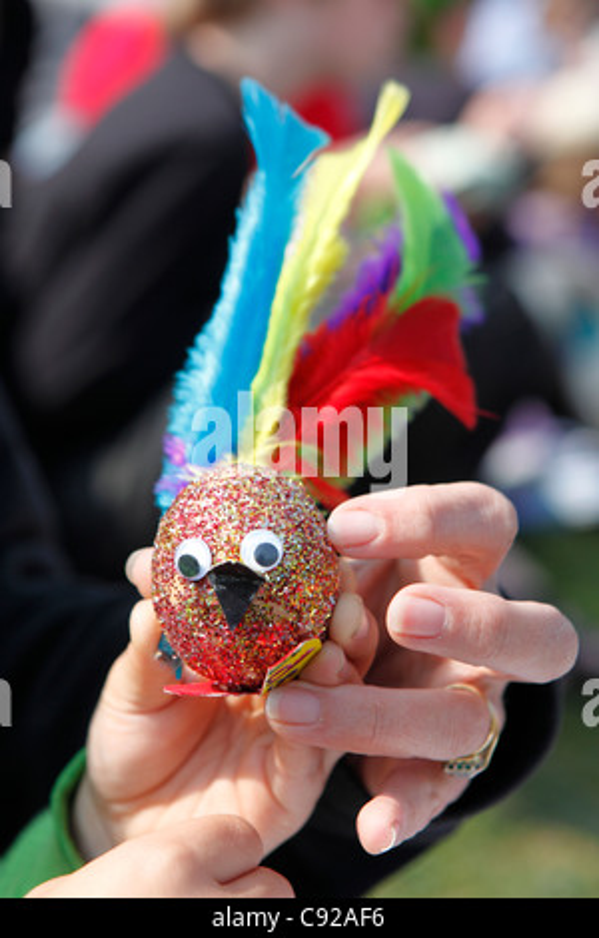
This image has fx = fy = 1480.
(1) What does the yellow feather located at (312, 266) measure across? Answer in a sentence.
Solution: I'd put it at 12 millimeters.
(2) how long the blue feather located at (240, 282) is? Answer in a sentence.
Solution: My estimate is 104 millimeters.
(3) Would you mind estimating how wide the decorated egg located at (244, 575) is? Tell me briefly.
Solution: Somewhere near 43 millimeters.
